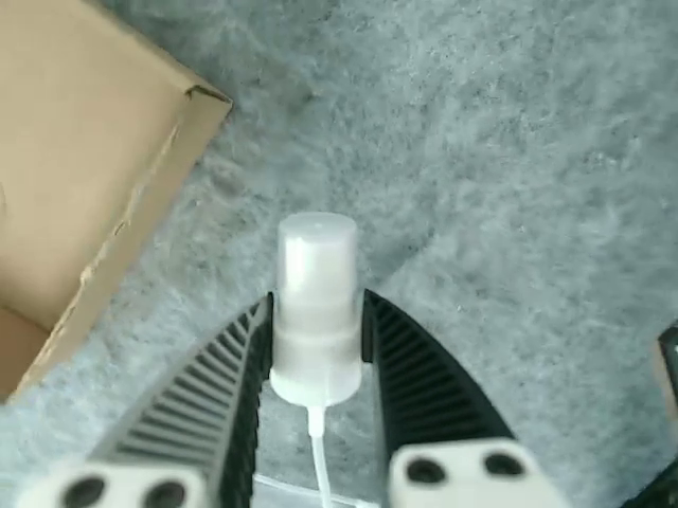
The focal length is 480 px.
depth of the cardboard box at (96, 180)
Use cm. about 24.4 cm
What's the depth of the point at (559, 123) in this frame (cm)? about 20.7 cm
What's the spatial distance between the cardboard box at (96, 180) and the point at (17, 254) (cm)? about 6.3 cm
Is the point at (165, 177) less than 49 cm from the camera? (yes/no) yes
